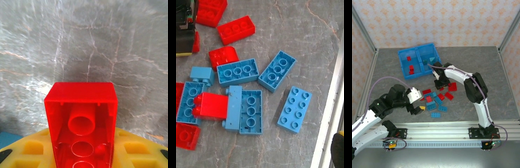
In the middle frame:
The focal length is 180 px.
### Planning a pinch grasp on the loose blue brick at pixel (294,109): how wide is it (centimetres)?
The loose blue brick at pixel (294,109): about 3.1 cm.

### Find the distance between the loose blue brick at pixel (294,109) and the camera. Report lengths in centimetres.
It's roughly 26.7 cm from the lens.

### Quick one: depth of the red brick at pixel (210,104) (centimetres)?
Approximately 24.9 cm.

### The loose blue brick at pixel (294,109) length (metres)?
Somewhere around 0.063 m.

